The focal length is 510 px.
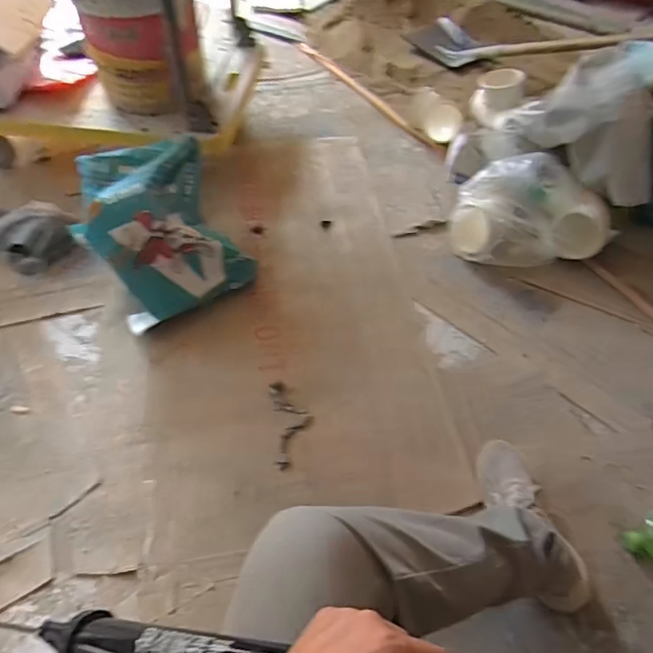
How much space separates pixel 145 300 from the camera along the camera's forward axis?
1094 mm

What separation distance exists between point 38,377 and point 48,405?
0.243 feet

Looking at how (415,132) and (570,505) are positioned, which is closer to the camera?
(570,505)

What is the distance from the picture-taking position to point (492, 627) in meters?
0.785

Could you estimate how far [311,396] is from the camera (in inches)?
41.31

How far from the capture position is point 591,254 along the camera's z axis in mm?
1206

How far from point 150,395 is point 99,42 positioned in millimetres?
834

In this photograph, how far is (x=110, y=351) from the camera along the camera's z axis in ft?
3.632

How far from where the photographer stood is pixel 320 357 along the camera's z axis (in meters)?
1.100

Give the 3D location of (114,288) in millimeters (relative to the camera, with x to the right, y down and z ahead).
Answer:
(-482, -86, 1181)

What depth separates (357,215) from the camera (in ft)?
4.454

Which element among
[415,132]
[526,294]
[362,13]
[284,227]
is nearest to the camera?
[526,294]

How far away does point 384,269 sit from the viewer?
123.7 centimetres

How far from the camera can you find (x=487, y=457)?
3.015 ft

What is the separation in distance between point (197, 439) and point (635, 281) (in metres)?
1.048

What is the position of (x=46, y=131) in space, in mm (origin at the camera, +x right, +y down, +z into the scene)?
(-772, -538, 1450)

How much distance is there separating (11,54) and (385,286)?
1069 mm

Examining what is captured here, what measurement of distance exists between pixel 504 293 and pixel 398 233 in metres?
0.307

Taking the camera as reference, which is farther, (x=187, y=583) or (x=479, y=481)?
(x=479, y=481)

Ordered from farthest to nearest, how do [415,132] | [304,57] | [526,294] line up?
[304,57] → [415,132] → [526,294]

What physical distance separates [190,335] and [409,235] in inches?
23.56

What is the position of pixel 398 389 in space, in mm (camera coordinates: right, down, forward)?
(146, 127, 1031)

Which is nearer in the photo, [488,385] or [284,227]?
[488,385]
